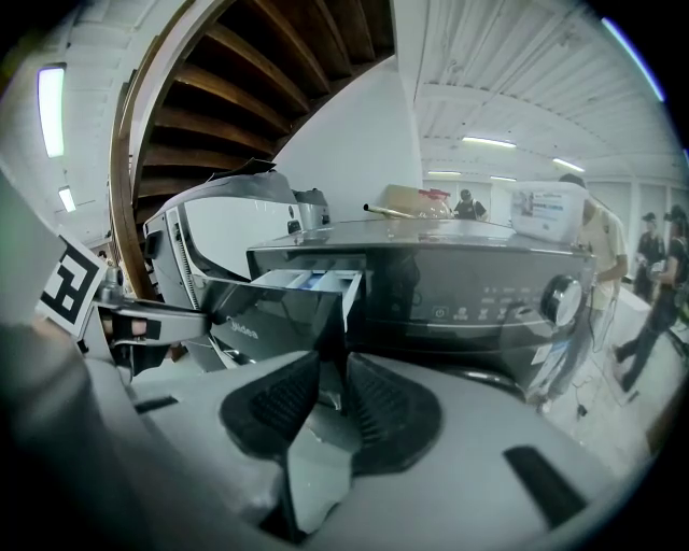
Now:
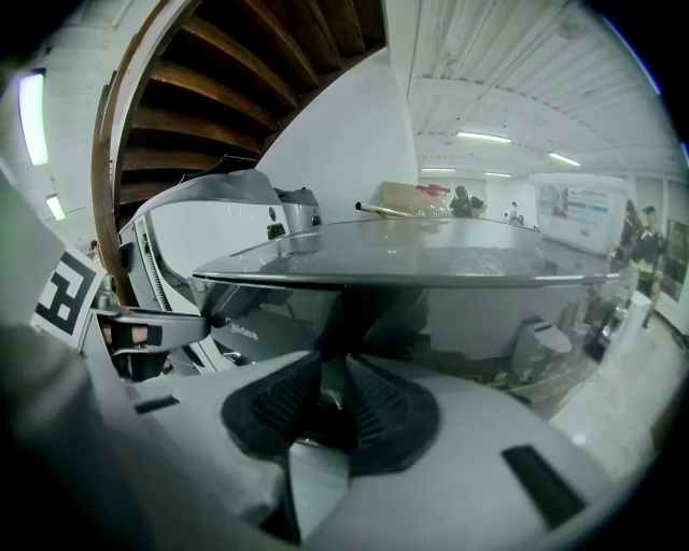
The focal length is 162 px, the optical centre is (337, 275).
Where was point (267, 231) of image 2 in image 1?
[287, 227]
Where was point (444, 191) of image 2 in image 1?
[444, 194]
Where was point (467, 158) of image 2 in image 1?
[473, 162]
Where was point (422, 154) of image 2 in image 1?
[428, 157]
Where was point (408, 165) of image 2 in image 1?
[414, 167]
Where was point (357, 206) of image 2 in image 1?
[365, 207]
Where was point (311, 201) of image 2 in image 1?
[321, 201]
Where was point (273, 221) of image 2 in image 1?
[292, 218]
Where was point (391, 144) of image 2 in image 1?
[397, 149]
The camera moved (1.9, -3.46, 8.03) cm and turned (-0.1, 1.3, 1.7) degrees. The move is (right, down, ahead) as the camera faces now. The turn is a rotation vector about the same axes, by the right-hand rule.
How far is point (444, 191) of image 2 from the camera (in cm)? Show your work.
Match in image 1: (444, 194)
Lens distortion: too large to triangulate
Depth by eye ≈ 71.1 cm
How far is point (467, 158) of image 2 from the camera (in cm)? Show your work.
Match in image 1: (473, 162)
Lens distortion: too large to triangulate
Depth by eye ≈ 297.4 cm
